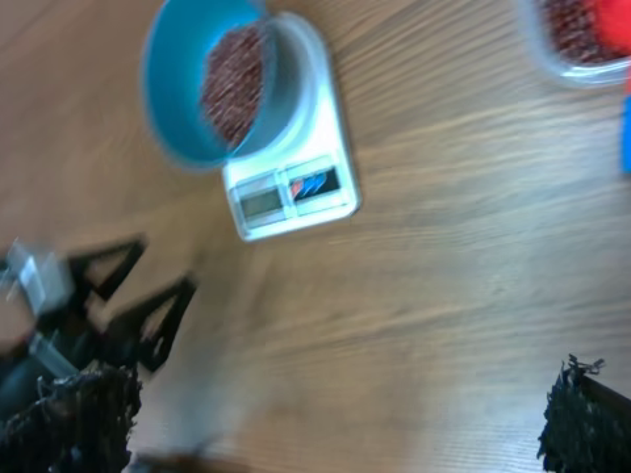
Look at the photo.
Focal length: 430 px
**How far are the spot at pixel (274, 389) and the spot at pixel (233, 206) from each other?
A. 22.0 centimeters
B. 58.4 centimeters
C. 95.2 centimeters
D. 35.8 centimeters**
A. 22.0 centimeters

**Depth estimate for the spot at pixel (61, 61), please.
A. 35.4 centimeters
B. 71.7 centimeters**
B. 71.7 centimeters

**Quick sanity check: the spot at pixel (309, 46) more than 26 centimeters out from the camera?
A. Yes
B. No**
A. Yes

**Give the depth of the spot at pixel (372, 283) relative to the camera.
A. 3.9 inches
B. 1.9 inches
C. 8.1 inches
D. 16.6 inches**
D. 16.6 inches

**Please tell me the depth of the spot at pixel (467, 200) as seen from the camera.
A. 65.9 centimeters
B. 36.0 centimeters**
B. 36.0 centimeters

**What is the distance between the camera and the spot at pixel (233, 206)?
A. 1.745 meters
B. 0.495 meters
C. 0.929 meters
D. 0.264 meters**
B. 0.495 meters

